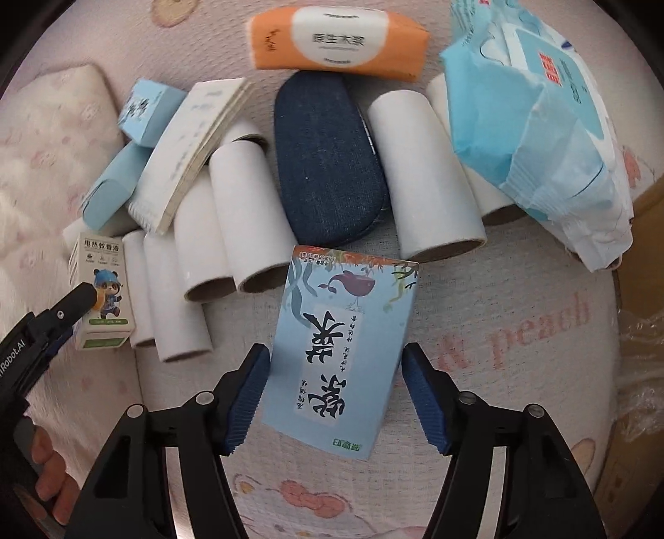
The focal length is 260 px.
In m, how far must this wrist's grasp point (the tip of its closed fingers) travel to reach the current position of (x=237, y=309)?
0.081

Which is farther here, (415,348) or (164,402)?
(164,402)

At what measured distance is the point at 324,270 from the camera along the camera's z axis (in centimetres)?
11.4

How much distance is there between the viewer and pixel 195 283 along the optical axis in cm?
13.7

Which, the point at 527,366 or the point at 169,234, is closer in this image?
the point at 527,366

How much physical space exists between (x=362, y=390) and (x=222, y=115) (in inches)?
7.78

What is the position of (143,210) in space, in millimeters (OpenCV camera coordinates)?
(-147, -53, 157)

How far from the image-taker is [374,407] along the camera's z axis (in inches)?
3.93

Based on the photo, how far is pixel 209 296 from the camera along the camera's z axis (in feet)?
0.540

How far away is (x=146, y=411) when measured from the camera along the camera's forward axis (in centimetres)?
6.2

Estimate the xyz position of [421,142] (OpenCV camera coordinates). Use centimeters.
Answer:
(4.7, -7.0, 11.4)

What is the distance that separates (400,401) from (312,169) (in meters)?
0.142

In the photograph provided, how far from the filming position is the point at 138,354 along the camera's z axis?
202 millimetres

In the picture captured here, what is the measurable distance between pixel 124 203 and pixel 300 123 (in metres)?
0.170

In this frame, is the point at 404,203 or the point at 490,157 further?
the point at 404,203

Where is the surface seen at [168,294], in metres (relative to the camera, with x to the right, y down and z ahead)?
(-0.111, 0.012, 0.150)

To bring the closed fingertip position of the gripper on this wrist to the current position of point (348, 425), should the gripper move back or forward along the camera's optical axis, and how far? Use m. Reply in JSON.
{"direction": "back", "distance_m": 0.028}

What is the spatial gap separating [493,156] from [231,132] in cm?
16.9

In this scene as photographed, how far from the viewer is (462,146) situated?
7.0 centimetres

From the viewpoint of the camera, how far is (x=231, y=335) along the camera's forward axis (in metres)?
0.172

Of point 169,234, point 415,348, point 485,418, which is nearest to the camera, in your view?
point 485,418

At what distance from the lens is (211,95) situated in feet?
0.498

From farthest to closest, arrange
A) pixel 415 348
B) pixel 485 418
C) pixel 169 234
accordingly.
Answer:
pixel 169 234, pixel 415 348, pixel 485 418

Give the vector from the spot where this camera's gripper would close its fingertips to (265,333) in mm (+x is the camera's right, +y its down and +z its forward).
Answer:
(-44, 0, 35)

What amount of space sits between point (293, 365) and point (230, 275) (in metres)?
0.065

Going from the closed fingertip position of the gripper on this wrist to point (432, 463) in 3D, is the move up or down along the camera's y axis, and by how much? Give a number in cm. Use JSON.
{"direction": "down", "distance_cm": 8.1}

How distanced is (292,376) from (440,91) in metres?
0.187
